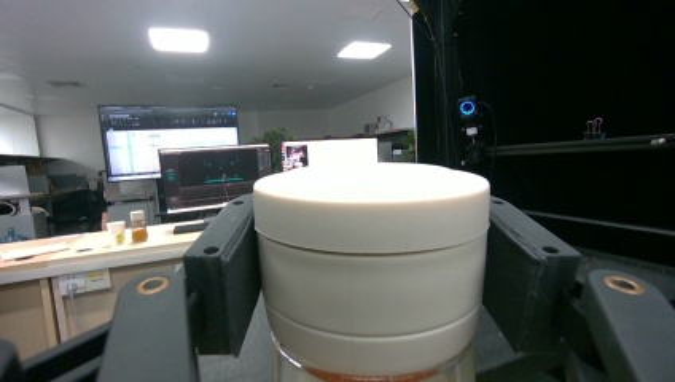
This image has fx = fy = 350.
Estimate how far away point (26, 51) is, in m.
3.73
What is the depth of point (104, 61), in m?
4.09
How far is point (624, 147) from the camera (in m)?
0.85
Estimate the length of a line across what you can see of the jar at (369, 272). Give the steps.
Physical span ~ 5.1 cm
Edge pixels: (261, 272), (483, 272)
Span in pixels = 483 - 261 = 222 px
